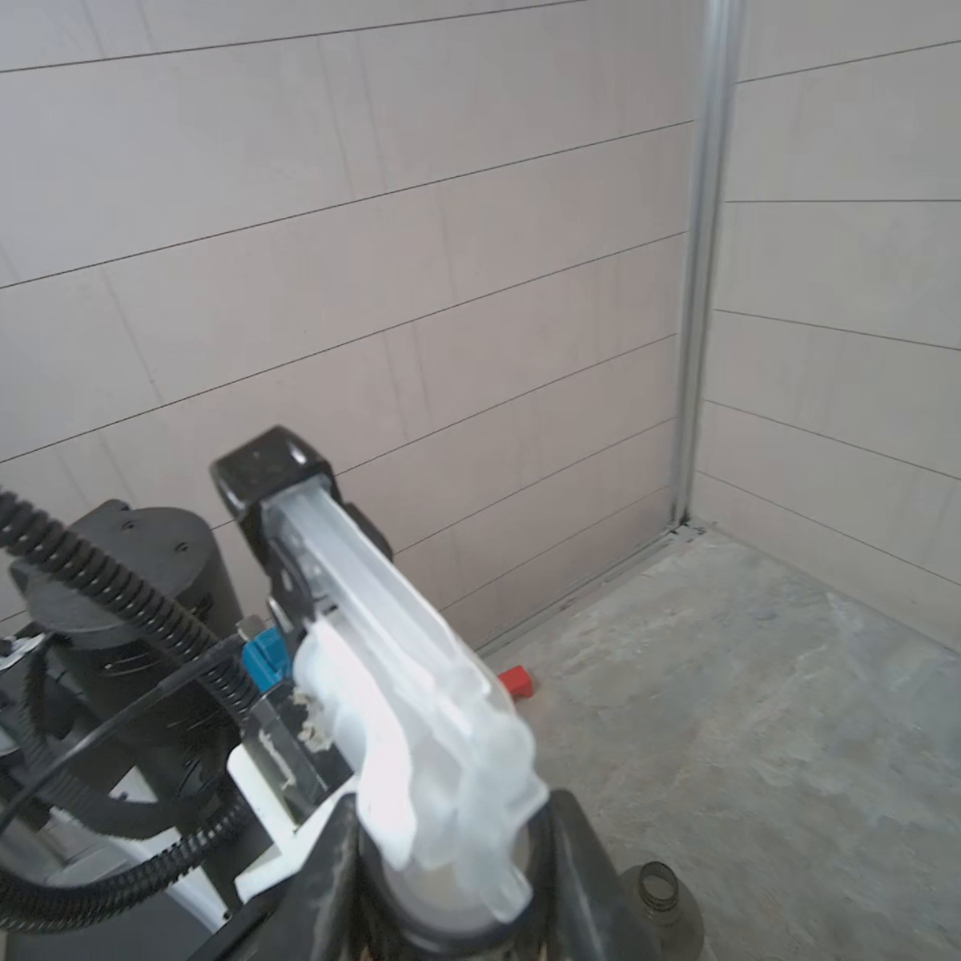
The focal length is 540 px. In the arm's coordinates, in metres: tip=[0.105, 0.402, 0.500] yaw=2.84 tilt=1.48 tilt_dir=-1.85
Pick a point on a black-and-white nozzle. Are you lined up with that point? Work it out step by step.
Black-and-white nozzle: pixel (413, 690)
Going straight down, the gripper lands at: (455, 818)
Offset right in the image ~ 0.000 m
Offset up in the image ~ -0.002 m
Image right, in the arm's axes = (cos(yaw), sin(yaw)) = (cos(2.84), sin(2.84)) = (-0.955, 0.297)
Image up, in the arm's axes = (-sin(yaw), cos(yaw)) = (-0.297, -0.955)
Move = offset right * image right + offset up * image up = 0.000 * (-0.955, 0.297) + (-0.002) * (-0.297, -0.955) = (0.001, 0.002) m
Goal = tip + move = (0.105, 0.402) + (0.001, 0.002) = (0.106, 0.404) m
Length of the move = sqrt(0.001**2 + 0.002**2) = 0.002 m
Lined up (within 0.02 m)? 0.002 < 0.02, so yes
